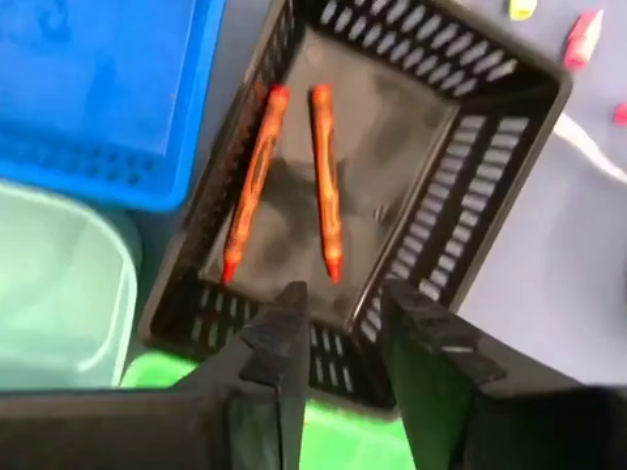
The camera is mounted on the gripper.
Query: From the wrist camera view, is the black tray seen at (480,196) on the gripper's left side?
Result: no
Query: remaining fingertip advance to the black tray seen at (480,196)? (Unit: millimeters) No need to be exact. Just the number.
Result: 73
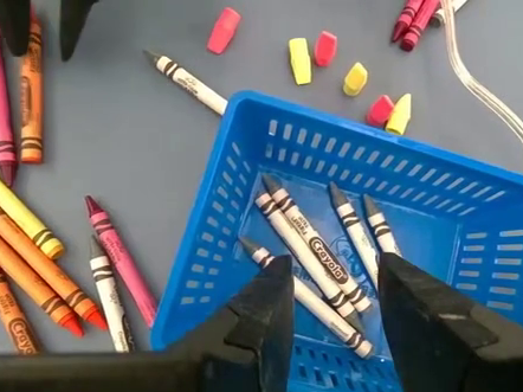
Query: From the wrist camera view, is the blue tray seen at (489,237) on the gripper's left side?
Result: no
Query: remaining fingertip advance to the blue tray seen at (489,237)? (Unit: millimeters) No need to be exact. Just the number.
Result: 86
